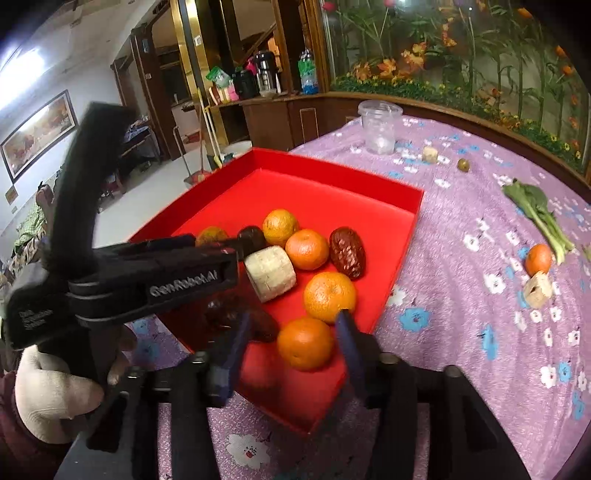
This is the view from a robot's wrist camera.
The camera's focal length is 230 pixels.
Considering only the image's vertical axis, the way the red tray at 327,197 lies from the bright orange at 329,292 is up.
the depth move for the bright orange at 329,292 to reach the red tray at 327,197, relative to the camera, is farther
